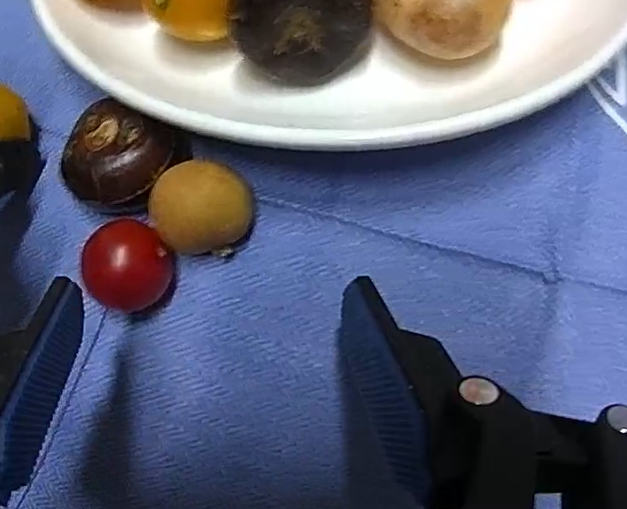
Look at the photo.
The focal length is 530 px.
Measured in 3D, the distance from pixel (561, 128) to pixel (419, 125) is 0.064 m.
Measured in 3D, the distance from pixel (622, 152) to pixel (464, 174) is 0.057 m.
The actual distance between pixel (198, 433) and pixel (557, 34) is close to 0.165 m.
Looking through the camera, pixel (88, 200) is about 0.151 m away.
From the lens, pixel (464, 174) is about 0.156 m away.
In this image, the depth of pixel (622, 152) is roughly 0.151 m.
